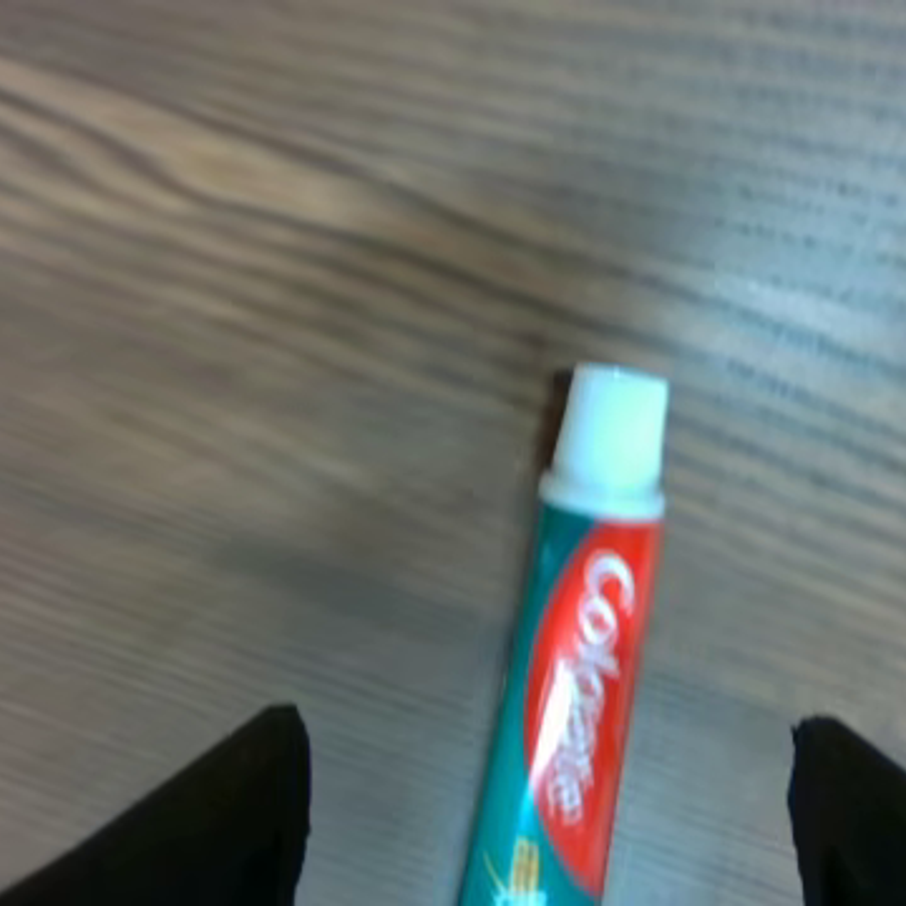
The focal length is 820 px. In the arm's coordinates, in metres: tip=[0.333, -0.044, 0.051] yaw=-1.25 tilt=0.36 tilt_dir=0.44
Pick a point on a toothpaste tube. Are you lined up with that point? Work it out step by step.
Toothpaste tube: pixel (539, 844)
Where the gripper would land: (563, 628)
Offset right in the picture ~ -0.004 m
Offset up in the picture ~ -0.038 m
Picture right, in the arm's axes = (cos(yaw), sin(yaw)) = (cos(-1.25), sin(-1.25)) = (0.315, -0.949)
Picture up, in the arm's axes = (-sin(yaw), cos(yaw)) = (0.949, 0.315)
Move = offset right * picture right + offset up * picture up = -0.004 * (0.315, -0.949) + (-0.038) * (0.949, 0.315) = (-0.037, -0.008) m
Target = tip + move = (0.333, -0.044) + (-0.037, -0.008) = (0.296, -0.052) m
Distance to move = sqrt((-0.037)**2 + (-0.008)**2) = 0.038 m
Lined up (within 0.02 m)? 0.038 >= 0.02, so no
